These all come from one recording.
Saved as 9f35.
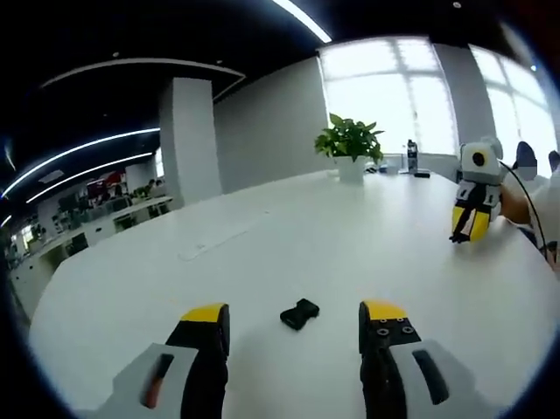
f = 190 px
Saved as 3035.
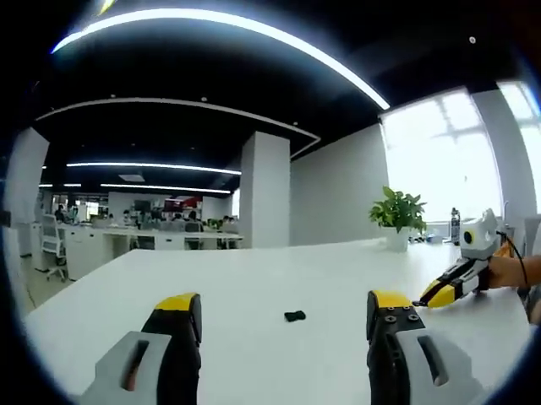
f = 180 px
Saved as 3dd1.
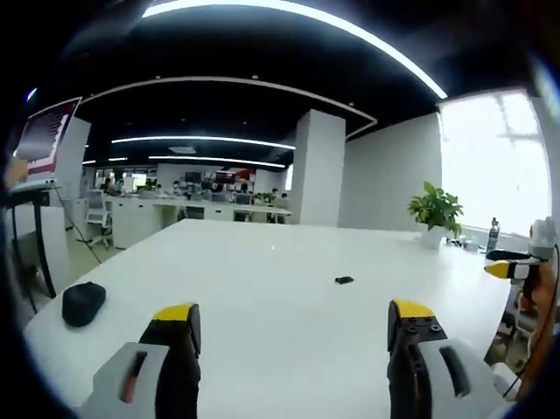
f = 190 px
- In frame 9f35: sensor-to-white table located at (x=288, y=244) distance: 10.7 in
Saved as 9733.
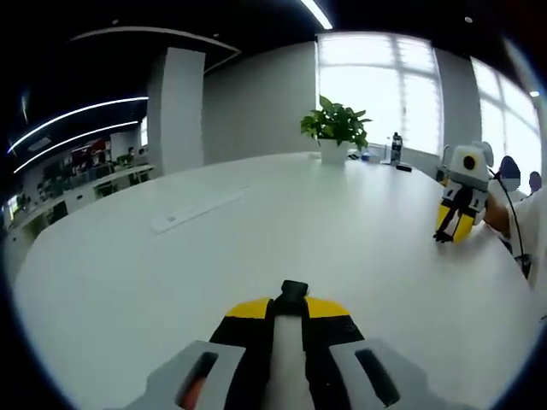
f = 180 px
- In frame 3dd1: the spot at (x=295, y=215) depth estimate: 124.3 in
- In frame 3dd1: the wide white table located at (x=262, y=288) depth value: 12.1 in
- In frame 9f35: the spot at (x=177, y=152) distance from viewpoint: 83.1 in
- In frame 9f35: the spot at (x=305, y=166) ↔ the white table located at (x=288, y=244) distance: 99.5 in
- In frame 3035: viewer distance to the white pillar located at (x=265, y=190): 118.0 in
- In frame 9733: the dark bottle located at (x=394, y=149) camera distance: 41.0 in
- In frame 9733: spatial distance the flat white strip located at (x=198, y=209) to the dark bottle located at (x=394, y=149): 50.7 in
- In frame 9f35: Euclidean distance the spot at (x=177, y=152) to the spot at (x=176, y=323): 104.0 in
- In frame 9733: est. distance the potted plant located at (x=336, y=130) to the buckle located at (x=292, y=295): 34.3 in
